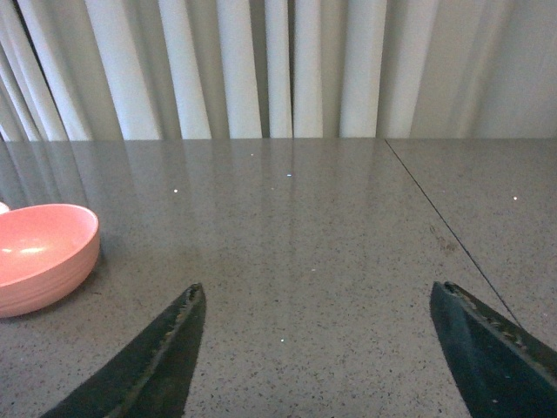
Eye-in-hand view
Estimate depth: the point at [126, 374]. Depth: 6 centimetres.
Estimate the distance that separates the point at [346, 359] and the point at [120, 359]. Estimated: 23 centimetres.
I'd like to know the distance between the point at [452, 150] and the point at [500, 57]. That's roughly 22 centimetres.
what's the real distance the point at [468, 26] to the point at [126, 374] My estimate is 78 centimetres.
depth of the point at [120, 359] Roughly 7 centimetres from the viewpoint.
